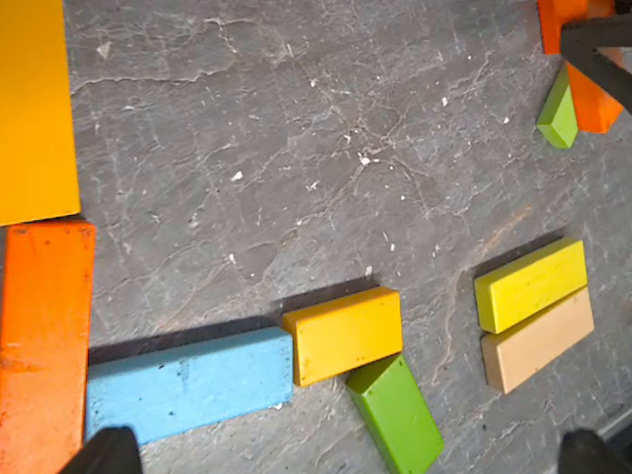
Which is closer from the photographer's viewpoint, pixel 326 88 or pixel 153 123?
pixel 153 123

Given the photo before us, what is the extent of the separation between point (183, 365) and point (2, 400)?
64mm

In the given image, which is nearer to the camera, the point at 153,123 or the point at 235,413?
the point at 153,123

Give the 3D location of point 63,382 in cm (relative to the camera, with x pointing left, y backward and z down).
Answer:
(9.1, -23.0, 4.6)

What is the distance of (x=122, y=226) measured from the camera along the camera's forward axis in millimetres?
246

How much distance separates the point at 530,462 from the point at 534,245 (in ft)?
0.42

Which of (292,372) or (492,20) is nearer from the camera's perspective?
(292,372)

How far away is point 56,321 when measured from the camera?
0.740 feet

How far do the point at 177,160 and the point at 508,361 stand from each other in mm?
221

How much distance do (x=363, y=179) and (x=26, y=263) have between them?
15.8 centimetres

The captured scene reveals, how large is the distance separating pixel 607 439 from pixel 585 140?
0.20 meters

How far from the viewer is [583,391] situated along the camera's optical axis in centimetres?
42.0

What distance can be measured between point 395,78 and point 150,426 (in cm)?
19.0

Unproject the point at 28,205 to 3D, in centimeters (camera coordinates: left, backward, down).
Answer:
(10.0, -21.4, -1.2)

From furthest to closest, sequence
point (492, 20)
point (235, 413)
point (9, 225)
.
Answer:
1. point (492, 20)
2. point (235, 413)
3. point (9, 225)

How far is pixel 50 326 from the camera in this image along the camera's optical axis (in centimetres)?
22.4

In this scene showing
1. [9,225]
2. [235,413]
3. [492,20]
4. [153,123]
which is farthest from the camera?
[492,20]

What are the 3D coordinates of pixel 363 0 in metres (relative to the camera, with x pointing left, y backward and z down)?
(-0.025, -0.290, -0.116)

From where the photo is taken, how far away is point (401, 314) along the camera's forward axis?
0.33m

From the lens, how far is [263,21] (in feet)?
0.87

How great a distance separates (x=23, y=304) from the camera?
219 mm

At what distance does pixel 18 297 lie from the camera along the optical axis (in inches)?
8.57

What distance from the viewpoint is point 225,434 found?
0.926 feet
